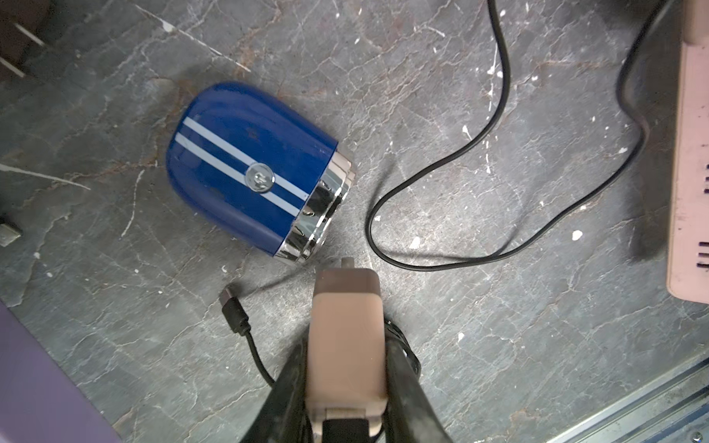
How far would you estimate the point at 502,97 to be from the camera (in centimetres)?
14.3

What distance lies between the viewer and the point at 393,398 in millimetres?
78

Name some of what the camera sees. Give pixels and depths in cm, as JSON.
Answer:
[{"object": "tan plug adapter", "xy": [345, 310], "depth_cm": 9.4}, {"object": "blue electric shaver", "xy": [252, 169], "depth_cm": 9.6}]

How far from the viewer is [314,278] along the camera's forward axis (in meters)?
0.146

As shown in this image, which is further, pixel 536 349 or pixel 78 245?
pixel 536 349

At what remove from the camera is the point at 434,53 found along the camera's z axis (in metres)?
0.131

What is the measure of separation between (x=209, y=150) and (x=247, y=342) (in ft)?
0.343

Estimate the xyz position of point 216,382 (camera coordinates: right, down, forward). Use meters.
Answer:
(-0.079, 0.087, 0.150)

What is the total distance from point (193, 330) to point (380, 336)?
110 millimetres

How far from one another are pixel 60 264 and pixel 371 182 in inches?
6.09

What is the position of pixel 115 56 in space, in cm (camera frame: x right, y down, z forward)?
(-10.1, -6.5, 10.5)

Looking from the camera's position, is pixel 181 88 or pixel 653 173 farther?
pixel 653 173

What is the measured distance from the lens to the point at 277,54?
117mm

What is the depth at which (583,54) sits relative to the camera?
0.479 feet

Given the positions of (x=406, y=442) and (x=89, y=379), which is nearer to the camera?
(x=406, y=442)

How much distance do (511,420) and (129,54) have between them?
314 mm

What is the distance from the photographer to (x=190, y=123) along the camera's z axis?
8.9 cm

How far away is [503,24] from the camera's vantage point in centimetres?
13.4
